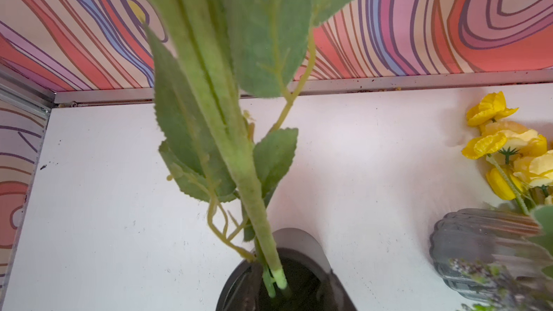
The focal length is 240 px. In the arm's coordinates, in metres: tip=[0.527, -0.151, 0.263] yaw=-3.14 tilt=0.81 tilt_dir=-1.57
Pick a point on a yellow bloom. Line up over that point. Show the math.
Yellow bloom: at (539, 171)
Where the gripper would land: (288, 256)
Gap right in the image ≈ 0.305 m
Gap up in the image ≈ 0.094 m
Image right, in the arm's axes = (cos(yaw), sin(yaw)) = (cos(-3.14), sin(-3.14)) = (-1.000, -0.002)
Image up, in the arm's axes = (-sin(yaw), cos(yaw)) = (0.002, -1.000)
Move = gap right · image right + gap up · image up = 0.305 · (-1.000, -0.002) + 0.094 · (0.002, -1.000) = (-0.305, -0.095) m
Goal = tip + move = (0.527, -0.151) + (-0.305, -0.095) = (0.222, -0.246) m
Distance to move = √((-0.305)² + (-0.095)²) = 0.319 m
Lined up to begin with (within 0.02 m)? 0.319 ≥ 0.02, so no
